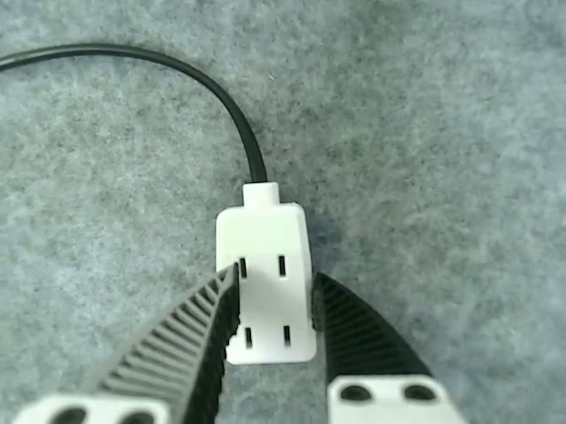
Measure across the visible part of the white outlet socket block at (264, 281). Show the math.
Actual size ≈ 5.5 cm
Endpoints: (258, 183), (270, 363)
Apparent size = √((270 - 258)² + (363 - 183)²) = 180 px
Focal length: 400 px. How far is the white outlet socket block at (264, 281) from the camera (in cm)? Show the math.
Depth = focal length · actual size / apparent size = 400 · 5.5 / 180 = 12.2 cm
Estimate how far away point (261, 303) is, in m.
0.12
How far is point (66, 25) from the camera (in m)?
0.13
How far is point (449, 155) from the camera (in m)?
0.14
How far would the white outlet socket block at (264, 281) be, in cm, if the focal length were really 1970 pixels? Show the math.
Depth = focal length · actual size / apparent size = 1970 · 5.5 / 180 = 60.2 cm
